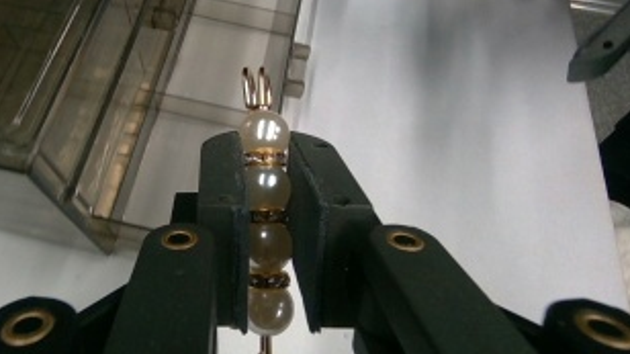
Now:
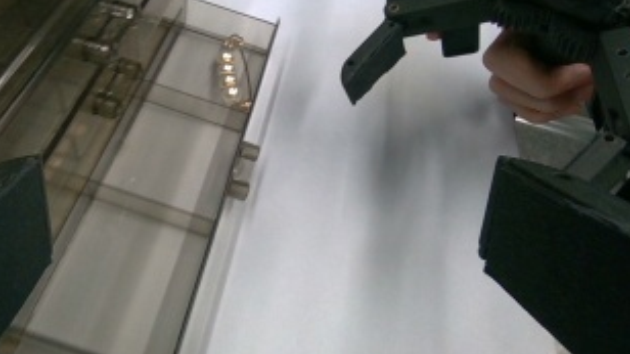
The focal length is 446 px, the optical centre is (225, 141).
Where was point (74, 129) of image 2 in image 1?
[139, 44]
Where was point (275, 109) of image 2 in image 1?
[317, 9]
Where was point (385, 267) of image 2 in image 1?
[435, 146]
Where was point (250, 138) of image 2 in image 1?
[299, 38]
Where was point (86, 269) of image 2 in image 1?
[163, 170]
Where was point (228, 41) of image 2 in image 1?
out of view
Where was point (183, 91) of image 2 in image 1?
[228, 0]
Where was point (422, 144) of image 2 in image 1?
[467, 28]
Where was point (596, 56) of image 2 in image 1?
moved
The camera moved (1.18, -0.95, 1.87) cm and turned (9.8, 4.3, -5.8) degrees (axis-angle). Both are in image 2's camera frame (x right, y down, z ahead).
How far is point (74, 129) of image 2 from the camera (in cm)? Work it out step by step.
Match in image 1: (139, 44)
Lens distortion: small
Corrected for the turn = (139, 44) rotated by (-9.8, -4.3, 5.8) degrees = (113, 111)
Shift in x = 113 - 74 = 39 px
Pixels from centre = 113 - 225 = -112 px
Depth = (focal length * move right - pixels from centre * move ahead) / shift = (446 * 1.18 - (-112) * 1.87) / 39 = (526.28 - (-209.44)) / 39 = 735.72 / 39 = 18.9 cm
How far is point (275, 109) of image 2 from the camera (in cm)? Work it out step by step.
Match in image 1: (317, 9)
Lens distortion: small
Corrected for the turn = (317, 9) rotated by (-9.8, -4.3, 5.8) degrees = (289, 98)
Shift in x = 289 - 275 = 14 px
Pixels from centre = 289 - 225 = 64 px
Depth = (focal length * move right - pixels from centre * move ahead) / shift = (446 * 1.18 - 64 * 1.87) / 14 = (526.28 - 119.68) / 14 = 406.6 / 14 = 29.0 cm
